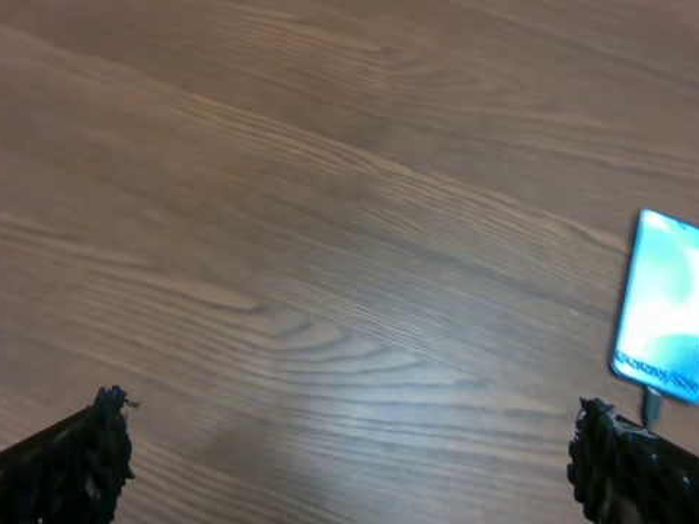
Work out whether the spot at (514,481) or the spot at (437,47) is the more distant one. The spot at (437,47)
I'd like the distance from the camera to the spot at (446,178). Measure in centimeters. Approx. 42.4 cm
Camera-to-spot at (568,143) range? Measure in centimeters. Approx. 44.8 cm
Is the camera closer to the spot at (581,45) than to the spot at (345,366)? No
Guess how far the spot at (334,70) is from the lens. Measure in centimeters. Approx. 45.7 cm
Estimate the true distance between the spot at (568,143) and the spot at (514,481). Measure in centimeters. Approx. 30.7 cm
